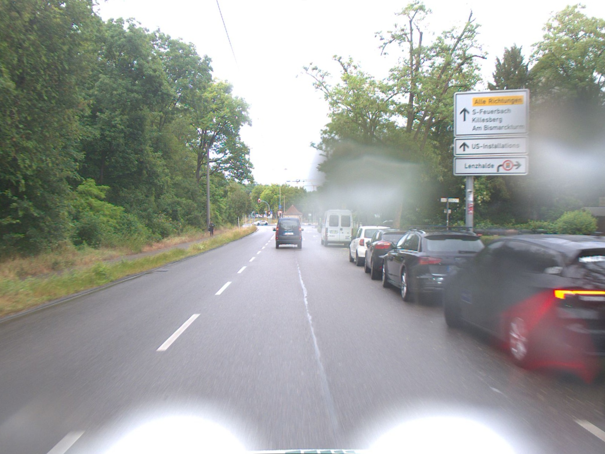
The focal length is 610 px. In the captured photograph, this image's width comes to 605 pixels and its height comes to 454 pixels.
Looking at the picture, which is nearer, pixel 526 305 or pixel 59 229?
pixel 526 305

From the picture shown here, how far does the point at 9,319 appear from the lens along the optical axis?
33.5 ft

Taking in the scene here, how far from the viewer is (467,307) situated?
29.8 feet

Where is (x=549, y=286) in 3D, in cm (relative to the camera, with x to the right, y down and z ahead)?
(251, 57, 619)

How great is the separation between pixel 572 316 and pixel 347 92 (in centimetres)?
2731

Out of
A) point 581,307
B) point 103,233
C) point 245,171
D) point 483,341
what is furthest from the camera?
point 245,171

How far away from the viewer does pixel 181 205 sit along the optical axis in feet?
208

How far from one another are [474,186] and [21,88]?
2519cm

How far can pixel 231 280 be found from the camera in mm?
16311

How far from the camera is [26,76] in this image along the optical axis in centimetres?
2225

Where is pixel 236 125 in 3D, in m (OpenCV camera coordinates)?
(-7.95, -11.62, 73.35)

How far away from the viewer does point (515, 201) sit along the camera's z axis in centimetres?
3779

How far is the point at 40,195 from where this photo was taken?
24.7m

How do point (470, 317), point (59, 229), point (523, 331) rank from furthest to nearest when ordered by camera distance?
point (59, 229) → point (470, 317) → point (523, 331)

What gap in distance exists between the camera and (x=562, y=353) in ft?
24.3

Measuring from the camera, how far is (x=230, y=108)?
72.9 meters

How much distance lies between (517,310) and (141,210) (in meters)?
45.8

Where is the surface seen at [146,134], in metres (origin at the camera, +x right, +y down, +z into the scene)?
(-11.17, -6.28, 43.53)

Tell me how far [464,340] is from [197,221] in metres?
64.5

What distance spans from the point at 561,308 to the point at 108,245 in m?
32.4

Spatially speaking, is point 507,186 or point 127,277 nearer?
point 127,277

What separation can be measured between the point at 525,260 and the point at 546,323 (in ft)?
2.06

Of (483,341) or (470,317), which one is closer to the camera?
(483,341)
